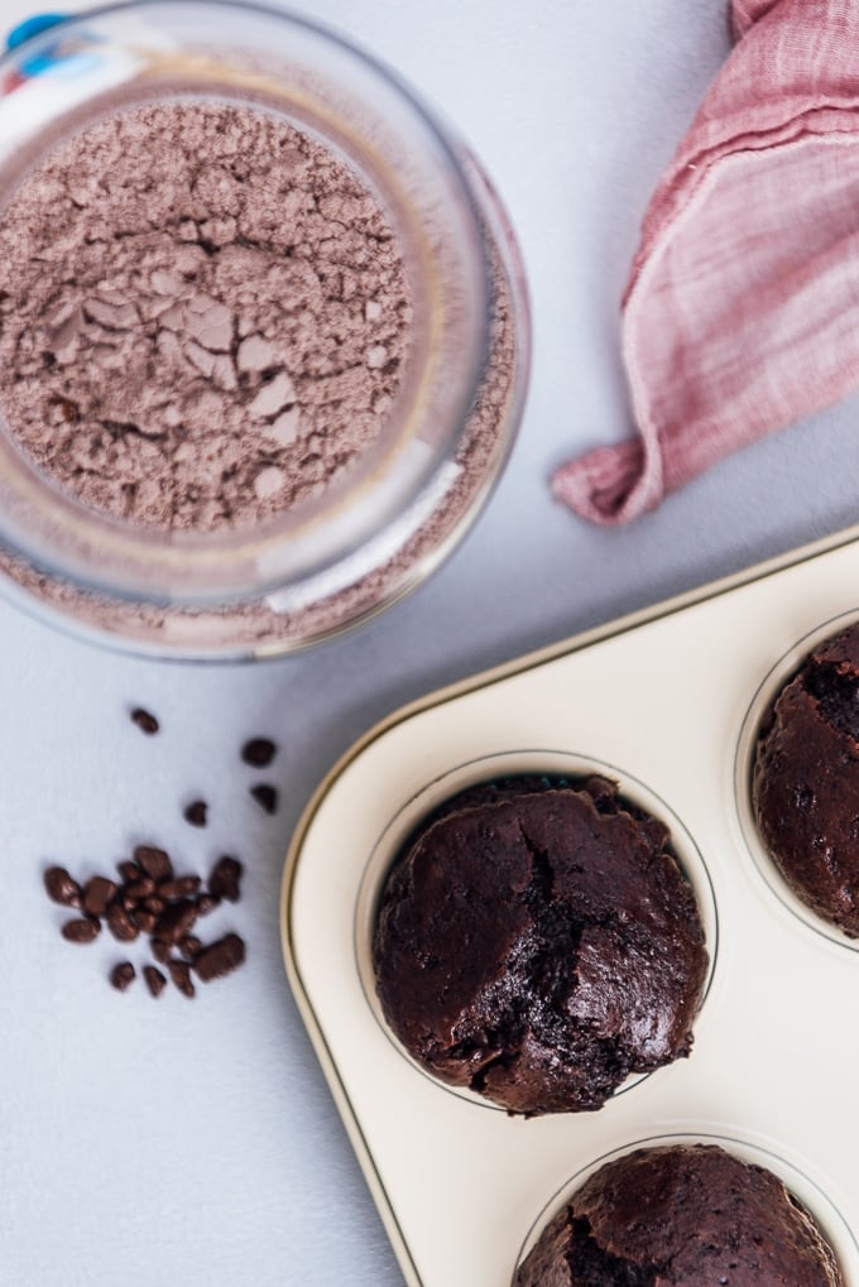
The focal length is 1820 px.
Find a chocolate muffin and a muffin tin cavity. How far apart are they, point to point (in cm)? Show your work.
Chocolate muffin: pixel (538, 945), depth ≈ 33.5 cm
Muffin tin cavity: pixel (502, 788), depth ≈ 35.6 cm
Offset across the image ≈ 2.8 cm
Depth offset = 35.6 - 33.5 = 2.1 cm
Straight-line distance = sqrt(offset across the image^2 + depth offset^2) = sqrt(2.8^2 + 2.1^2) = 3.5 cm
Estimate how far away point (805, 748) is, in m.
0.346
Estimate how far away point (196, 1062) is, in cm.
38.0
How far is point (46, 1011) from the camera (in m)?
0.381
